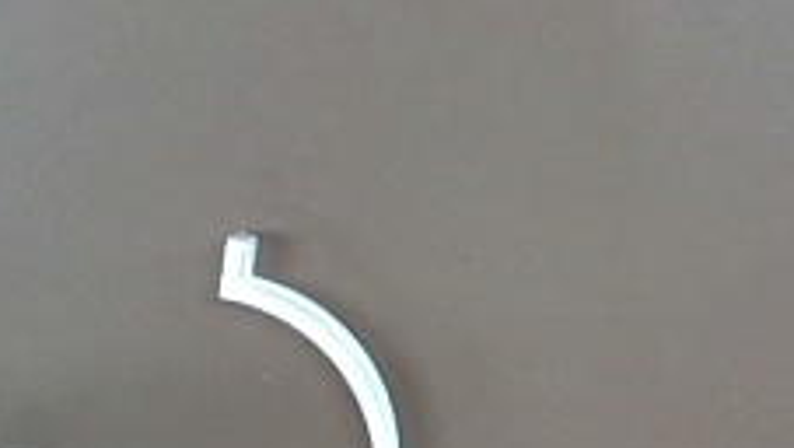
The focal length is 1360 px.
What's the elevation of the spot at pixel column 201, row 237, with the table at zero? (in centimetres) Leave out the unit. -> 0.0
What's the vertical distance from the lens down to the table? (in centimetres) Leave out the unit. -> 56.8
